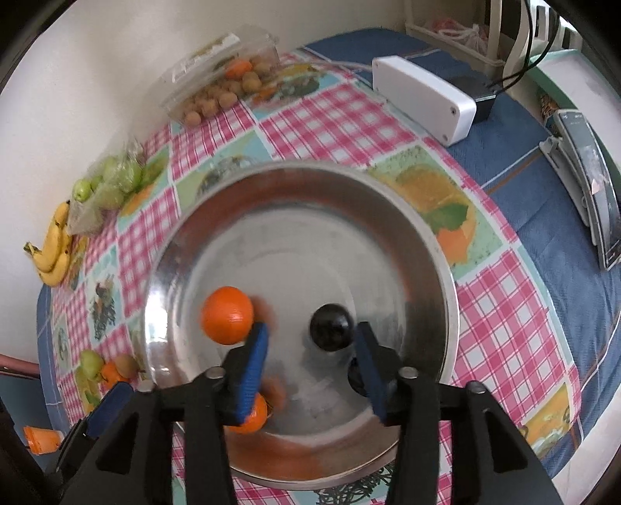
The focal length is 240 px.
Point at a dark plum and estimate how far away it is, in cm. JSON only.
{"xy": [330, 328], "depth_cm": 13.7}
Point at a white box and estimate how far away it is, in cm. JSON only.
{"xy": [422, 97], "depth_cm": 15.7}
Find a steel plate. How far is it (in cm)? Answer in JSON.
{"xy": [310, 217], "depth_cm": 18.3}
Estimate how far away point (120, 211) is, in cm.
27.6
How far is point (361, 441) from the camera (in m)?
0.120
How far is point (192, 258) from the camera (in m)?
0.195
